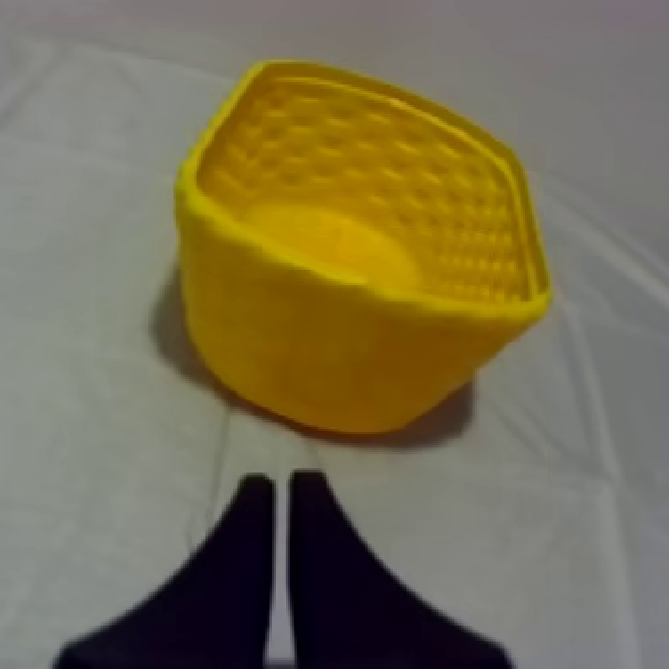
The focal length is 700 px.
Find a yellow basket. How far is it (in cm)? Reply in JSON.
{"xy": [392, 314], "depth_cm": 27.4}
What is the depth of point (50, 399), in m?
0.313
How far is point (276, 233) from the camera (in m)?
0.444
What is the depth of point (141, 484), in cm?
29.6
